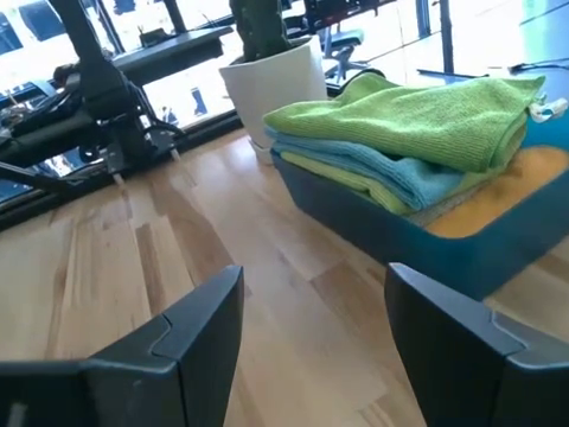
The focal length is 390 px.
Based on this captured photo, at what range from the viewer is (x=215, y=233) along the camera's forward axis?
1.437 ft

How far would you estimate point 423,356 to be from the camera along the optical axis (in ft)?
0.273

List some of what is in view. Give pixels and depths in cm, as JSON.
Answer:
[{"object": "bin", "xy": [417, 246], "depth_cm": 25.4}]

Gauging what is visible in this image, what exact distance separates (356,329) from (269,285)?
0.093m

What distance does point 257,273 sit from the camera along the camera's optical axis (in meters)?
0.356

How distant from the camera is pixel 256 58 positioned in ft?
1.705

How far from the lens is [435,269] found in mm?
253

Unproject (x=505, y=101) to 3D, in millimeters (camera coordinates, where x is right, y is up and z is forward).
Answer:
(172, 87, 300)

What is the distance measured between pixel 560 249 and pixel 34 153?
1.105 meters

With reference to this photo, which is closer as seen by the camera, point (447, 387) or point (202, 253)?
point (447, 387)

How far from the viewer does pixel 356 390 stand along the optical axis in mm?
235

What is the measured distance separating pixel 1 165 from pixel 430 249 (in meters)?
0.676

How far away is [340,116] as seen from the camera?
0.328 meters

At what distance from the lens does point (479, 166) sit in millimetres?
260

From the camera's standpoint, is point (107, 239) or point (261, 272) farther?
point (107, 239)

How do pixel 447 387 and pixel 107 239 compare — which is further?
pixel 107 239

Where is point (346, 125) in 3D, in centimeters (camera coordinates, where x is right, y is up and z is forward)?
(5.0, 7.1, 31.0)

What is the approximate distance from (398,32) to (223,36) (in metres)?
3.485
